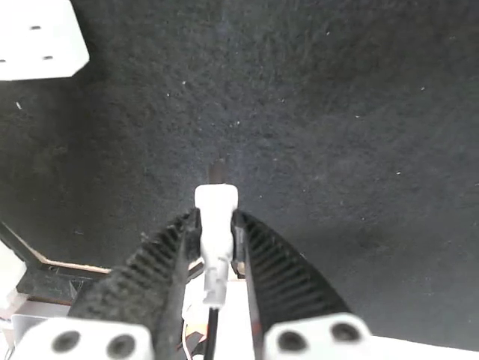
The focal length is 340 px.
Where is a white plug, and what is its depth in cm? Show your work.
Location: (215, 200)
Edge pixels: (216, 184), (216, 307)
Span in pixels = 307 - 184 = 123 px
Real span: about 4.4 cm
Distance = focal length * real span / span in pixels = 340 * 4.4 / 123 = 12.2 cm
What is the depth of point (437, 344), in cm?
29.8
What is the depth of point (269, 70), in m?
0.159
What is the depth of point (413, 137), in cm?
17.7
